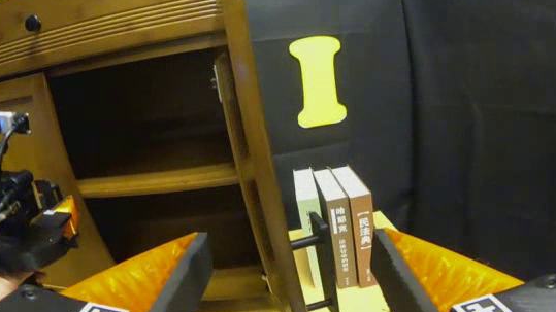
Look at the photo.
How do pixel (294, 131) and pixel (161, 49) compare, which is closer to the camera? The closer one is pixel (161, 49).
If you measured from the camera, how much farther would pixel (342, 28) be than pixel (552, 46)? Roughly 43.3 centimetres.
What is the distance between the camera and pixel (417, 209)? That's 130.7 centimetres.
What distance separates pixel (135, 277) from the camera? Around 11.4 centimetres.
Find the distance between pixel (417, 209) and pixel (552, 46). It's about 90.9 centimetres.
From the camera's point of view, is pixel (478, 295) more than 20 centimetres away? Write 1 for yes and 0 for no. 0
